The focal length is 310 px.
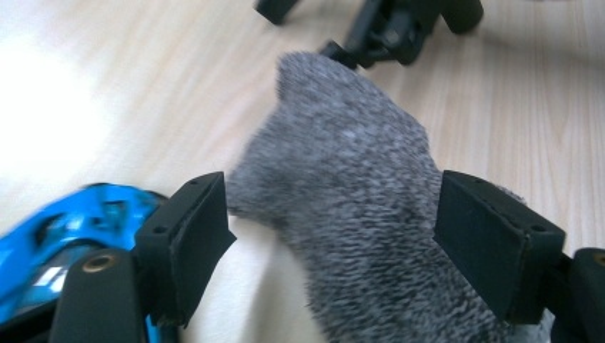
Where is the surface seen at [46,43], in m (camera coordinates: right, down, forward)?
(-0.182, -0.091, 0.219)

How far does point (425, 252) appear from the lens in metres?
0.09

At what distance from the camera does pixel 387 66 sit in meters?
0.21

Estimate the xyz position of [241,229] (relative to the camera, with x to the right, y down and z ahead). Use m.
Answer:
(-0.031, 0.029, 0.156)

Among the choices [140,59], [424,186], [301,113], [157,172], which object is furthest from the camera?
[140,59]

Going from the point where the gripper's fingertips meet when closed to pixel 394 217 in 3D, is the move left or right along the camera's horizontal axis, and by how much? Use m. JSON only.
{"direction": "right", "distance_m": 0.021}

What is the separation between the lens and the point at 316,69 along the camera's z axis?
0.442ft

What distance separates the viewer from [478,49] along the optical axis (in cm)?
22.4

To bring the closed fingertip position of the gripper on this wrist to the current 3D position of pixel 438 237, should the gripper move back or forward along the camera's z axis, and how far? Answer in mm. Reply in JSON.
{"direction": "back", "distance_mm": 22}

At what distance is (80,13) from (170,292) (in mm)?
265

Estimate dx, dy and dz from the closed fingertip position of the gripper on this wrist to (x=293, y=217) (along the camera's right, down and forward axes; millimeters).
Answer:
(-14, 12, 15)

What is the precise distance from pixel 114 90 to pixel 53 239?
0.11 metres

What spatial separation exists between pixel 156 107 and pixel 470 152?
19.2cm

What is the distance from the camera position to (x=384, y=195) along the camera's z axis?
0.10 meters

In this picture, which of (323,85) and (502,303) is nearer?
(502,303)

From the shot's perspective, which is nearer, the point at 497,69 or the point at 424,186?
the point at 424,186

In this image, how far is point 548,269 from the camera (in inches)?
2.48

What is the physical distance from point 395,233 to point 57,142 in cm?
19.3

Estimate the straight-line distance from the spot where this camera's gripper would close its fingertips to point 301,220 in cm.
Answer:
1.7

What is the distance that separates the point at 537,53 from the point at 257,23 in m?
0.21

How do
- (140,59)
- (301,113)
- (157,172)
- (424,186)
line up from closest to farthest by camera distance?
1. (424,186)
2. (301,113)
3. (157,172)
4. (140,59)

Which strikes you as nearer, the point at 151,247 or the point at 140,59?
the point at 151,247

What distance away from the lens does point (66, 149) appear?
17.6 centimetres

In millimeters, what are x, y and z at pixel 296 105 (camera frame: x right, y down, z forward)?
(-3, -28, 132)

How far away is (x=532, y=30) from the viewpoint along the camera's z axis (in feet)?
0.77

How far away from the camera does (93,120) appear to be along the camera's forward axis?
0.19m
